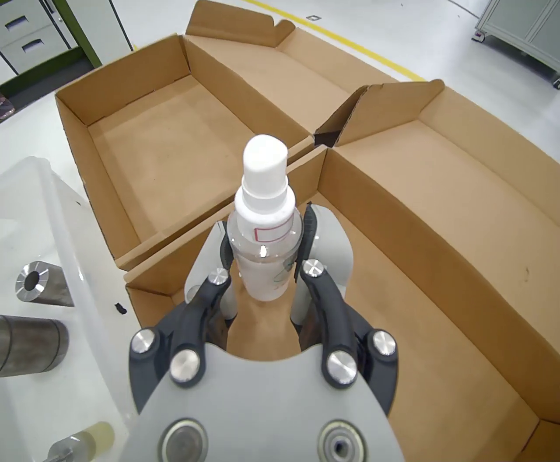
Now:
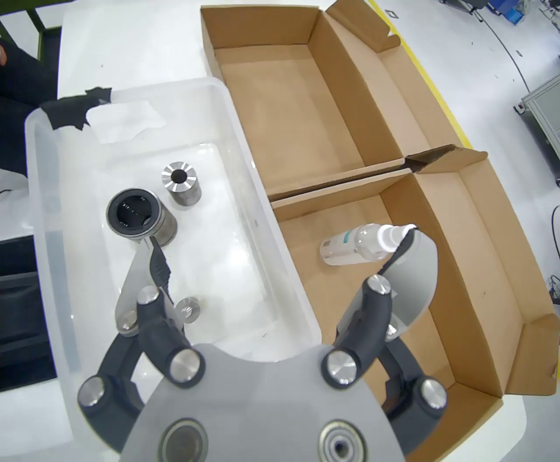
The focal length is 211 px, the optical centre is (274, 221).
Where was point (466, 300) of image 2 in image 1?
[500, 302]
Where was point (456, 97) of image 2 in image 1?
[409, 57]
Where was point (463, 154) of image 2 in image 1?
[397, 93]
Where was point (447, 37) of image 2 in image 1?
[376, 11]
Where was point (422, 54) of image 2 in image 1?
[358, 37]
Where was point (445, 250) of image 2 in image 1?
[428, 235]
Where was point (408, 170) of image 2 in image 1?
[323, 147]
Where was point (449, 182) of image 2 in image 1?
[406, 135]
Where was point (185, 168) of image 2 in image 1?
[38, 267]
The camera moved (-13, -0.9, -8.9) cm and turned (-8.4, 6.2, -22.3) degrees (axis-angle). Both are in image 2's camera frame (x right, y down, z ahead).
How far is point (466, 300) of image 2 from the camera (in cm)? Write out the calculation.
Match in image 1: (500, 302)
Lens distortion: too large to triangulate
Estimated depth ≈ 25.3 cm
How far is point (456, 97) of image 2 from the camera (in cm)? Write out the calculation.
Match in image 1: (409, 57)
Lens distortion: too large to triangulate
Estimated depth ≈ 144.1 cm
